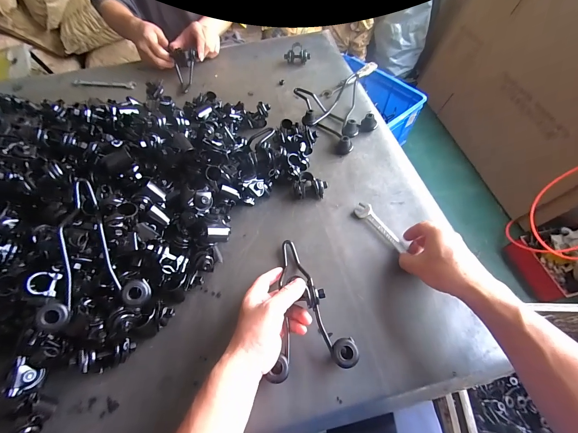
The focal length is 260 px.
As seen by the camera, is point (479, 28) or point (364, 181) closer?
point (364, 181)

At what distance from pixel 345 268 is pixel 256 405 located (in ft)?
0.720

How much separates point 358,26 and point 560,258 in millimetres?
1599

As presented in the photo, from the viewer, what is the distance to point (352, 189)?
0.501 m

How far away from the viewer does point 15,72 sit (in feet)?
3.925

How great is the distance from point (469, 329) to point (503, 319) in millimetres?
92

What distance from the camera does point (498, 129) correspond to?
134.8 cm

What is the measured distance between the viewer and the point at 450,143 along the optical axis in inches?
62.79

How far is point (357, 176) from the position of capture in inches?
20.41

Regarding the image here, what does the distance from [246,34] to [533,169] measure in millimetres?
1787

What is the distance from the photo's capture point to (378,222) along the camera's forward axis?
456mm

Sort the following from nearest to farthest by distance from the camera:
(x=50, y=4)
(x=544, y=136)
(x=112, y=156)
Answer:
(x=112, y=156), (x=544, y=136), (x=50, y=4)

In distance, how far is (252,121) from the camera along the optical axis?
1.925ft

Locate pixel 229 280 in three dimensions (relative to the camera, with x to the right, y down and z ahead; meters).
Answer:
(-0.095, 0.101, 0.420)

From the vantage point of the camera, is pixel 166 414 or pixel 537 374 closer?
pixel 537 374

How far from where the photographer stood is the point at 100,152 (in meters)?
0.391

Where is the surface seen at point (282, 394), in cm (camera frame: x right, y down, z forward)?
(-0.8, 22.3, 33.1)

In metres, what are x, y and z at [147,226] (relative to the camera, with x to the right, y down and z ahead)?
(-0.211, 0.015, 0.395)

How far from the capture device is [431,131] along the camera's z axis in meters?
1.654

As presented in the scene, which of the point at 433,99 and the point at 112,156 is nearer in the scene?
the point at 112,156

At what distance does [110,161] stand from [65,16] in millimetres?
1722

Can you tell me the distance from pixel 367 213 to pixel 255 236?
20.2 cm

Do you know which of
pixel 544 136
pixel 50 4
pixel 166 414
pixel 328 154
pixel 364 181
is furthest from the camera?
pixel 50 4
